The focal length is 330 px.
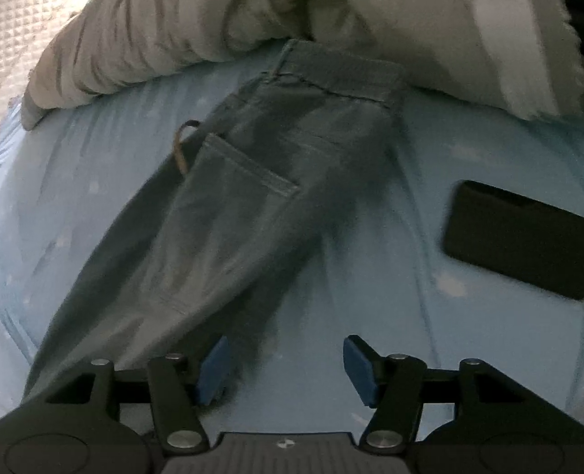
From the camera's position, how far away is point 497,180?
0.263 m

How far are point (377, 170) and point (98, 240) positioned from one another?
0.384 metres

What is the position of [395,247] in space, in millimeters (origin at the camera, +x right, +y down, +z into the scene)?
(88, 8, 278)

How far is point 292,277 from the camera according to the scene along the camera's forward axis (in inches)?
11.83

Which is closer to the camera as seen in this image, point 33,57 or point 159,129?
point 159,129

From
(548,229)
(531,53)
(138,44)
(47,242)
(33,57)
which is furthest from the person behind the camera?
(33,57)

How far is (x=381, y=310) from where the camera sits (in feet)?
0.865

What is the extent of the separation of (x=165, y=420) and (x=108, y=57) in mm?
602

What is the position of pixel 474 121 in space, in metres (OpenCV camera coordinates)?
(0.183, -0.120, 0.291)

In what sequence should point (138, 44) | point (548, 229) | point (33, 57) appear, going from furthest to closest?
1. point (33, 57)
2. point (138, 44)
3. point (548, 229)

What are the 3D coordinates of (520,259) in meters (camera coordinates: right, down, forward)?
(0.188, 0.014, 0.232)

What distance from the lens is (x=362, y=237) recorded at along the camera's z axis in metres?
0.292

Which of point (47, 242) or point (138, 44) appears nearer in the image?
point (138, 44)

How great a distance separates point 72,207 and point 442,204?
0.555 m

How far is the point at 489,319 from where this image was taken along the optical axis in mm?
228

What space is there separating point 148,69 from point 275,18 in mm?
253

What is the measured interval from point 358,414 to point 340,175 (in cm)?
19.7

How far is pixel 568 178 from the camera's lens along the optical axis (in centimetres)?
23.5

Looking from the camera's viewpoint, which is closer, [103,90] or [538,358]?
[538,358]

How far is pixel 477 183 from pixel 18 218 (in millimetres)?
868

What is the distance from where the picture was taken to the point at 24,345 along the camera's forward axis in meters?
0.433

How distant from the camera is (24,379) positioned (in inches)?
16.08

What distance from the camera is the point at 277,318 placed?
0.292 metres
